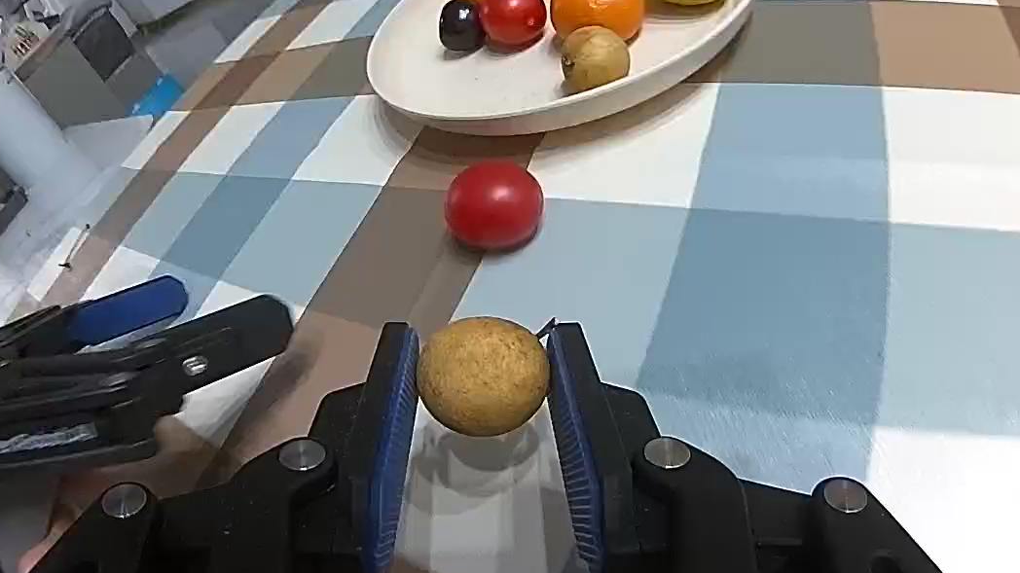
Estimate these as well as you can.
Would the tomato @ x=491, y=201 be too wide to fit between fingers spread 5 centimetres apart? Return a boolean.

False

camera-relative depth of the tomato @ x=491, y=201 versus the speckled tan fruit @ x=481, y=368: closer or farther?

Farther.

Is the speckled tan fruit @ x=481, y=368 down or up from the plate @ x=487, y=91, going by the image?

Down.

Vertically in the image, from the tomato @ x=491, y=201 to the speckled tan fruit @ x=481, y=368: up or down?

Down.

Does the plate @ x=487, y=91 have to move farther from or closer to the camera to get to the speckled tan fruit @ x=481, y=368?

Closer.

